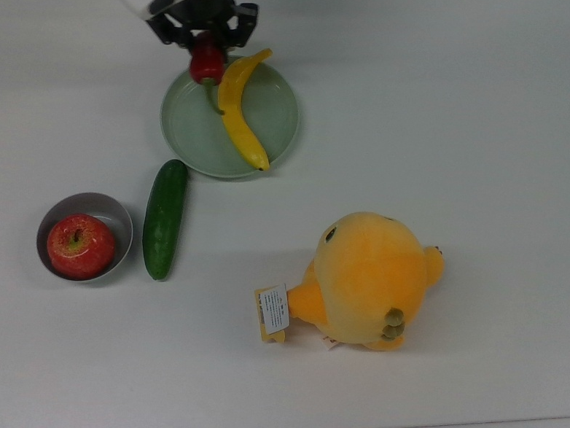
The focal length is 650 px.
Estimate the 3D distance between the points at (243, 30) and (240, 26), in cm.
0.6
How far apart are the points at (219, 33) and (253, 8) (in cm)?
5.2
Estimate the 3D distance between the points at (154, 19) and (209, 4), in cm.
9.7
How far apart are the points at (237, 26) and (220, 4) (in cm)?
8.7
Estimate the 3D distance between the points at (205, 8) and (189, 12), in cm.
2.0
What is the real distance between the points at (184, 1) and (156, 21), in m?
0.090
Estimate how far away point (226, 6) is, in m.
0.751
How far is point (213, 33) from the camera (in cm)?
78.7
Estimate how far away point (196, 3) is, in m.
0.704
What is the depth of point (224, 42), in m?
0.811
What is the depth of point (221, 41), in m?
0.812
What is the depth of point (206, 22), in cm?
76.4
